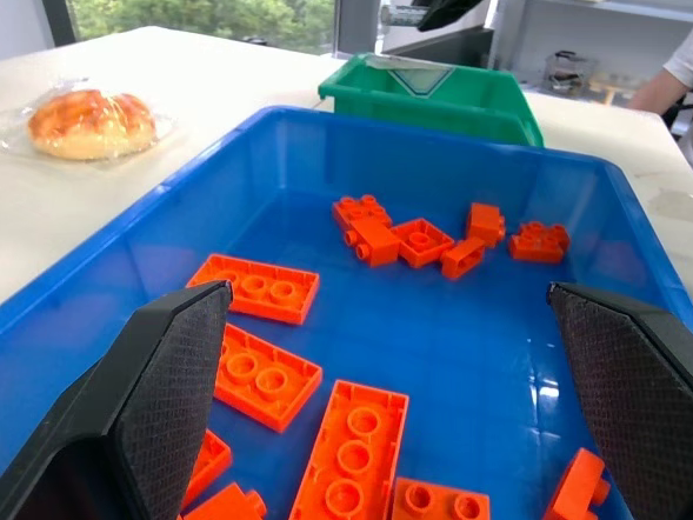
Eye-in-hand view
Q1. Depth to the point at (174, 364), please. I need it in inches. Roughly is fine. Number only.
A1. 3

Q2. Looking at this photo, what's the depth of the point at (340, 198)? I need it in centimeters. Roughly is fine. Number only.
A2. 34

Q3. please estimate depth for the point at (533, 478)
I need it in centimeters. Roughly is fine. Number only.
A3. 18

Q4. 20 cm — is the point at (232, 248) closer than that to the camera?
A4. No.

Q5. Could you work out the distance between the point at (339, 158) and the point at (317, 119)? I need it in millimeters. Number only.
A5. 31

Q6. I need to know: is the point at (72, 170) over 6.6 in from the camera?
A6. Yes.

